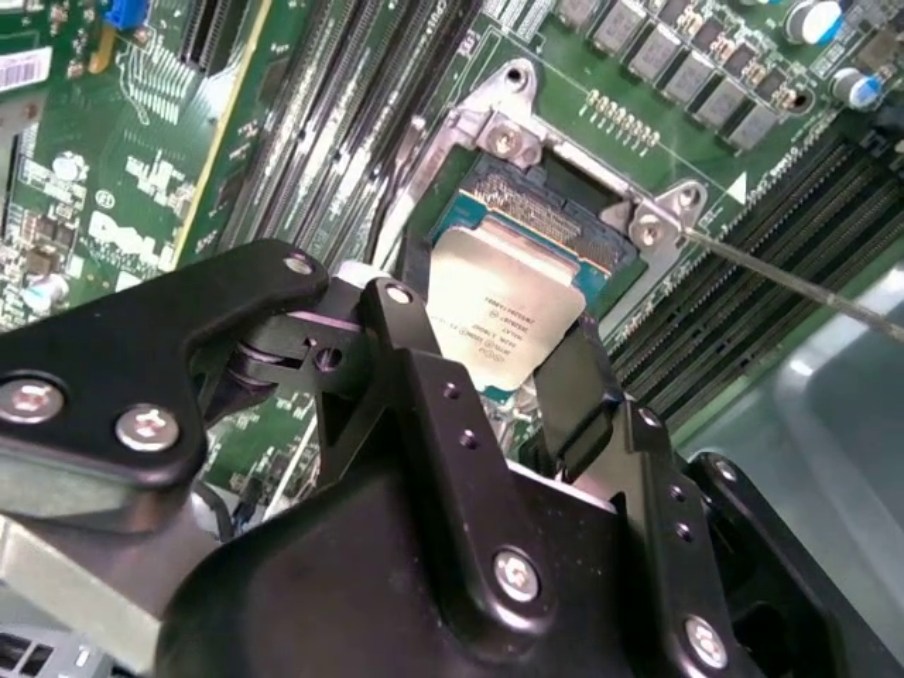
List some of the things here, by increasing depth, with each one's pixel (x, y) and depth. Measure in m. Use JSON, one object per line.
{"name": "metal server chassis", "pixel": [418, 551], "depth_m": 0.066}
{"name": "green expansion card", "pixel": [140, 140], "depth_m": 0.149}

